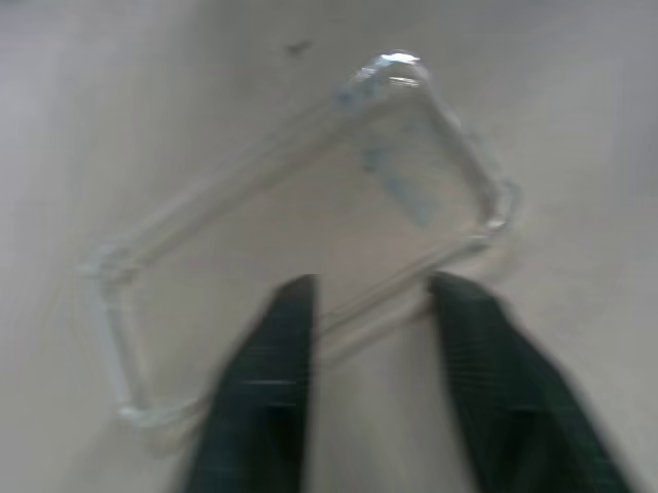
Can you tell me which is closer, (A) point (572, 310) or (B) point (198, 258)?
(A) point (572, 310)

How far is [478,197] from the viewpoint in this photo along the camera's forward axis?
104mm

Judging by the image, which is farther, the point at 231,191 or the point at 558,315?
the point at 231,191

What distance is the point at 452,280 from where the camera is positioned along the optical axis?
0.098 m

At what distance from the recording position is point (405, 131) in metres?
0.114

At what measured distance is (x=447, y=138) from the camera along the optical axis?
11.0 centimetres

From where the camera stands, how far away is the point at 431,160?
0.111 meters

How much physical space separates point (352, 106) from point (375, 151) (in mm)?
17

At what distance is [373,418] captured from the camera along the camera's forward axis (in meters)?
0.090

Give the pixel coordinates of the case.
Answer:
(298, 215)

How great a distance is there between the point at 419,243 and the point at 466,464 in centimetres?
5.2

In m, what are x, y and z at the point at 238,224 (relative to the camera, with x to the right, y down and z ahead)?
(-0.027, -0.007, 0.122)

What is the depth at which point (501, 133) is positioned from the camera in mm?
105

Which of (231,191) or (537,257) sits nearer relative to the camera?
(537,257)

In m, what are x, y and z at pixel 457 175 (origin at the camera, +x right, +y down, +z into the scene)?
(0.034, -0.019, 0.108)

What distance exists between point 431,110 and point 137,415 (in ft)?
0.391

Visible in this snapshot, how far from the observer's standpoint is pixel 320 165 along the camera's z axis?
12.0cm
